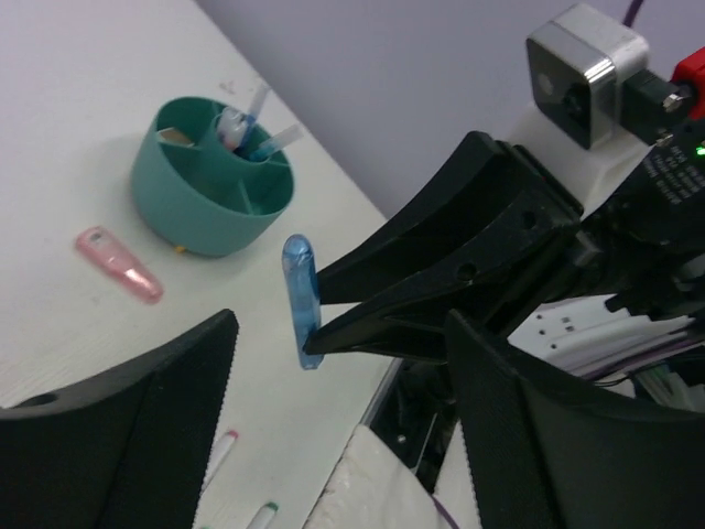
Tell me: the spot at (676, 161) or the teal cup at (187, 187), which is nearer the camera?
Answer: the spot at (676, 161)
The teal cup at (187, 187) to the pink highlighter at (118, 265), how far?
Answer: 100 millimetres
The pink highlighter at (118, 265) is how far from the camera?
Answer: 386 millimetres
